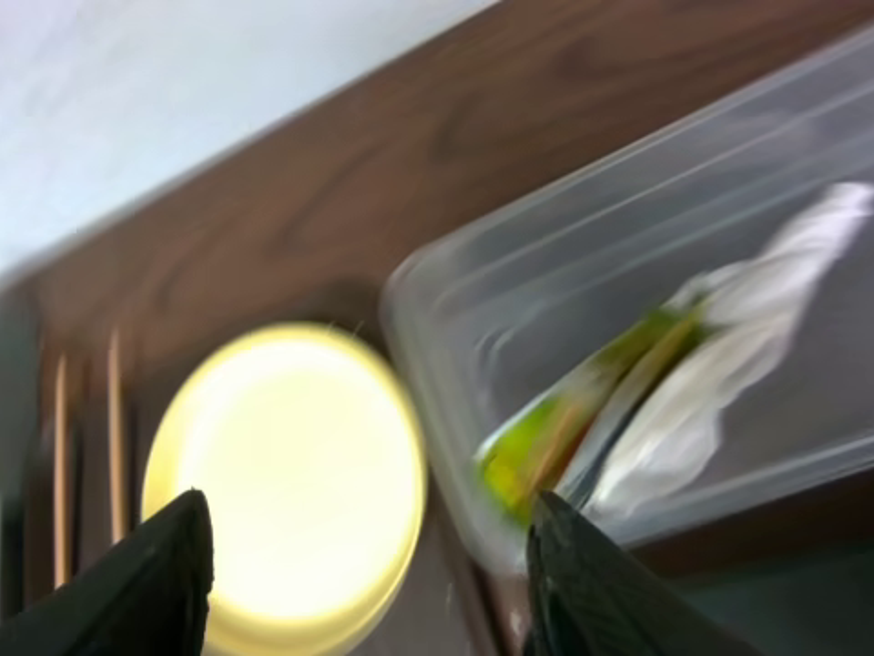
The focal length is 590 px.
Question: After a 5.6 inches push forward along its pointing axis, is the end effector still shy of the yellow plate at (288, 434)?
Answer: yes

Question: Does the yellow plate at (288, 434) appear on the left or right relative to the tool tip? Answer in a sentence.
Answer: The yellow plate at (288, 434) lies to the gripper's left.

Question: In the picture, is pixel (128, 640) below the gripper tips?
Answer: Yes.

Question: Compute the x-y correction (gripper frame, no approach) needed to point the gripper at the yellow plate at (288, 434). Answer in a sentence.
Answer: To line the gripper up with the yellow plate at (288, 434) in its own frame, it should move 1.8 inches left and 5.5 inches down.

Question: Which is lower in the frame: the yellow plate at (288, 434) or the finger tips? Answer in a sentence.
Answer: In the frame, the finger tips appear lower than the yellow plate at (288, 434).

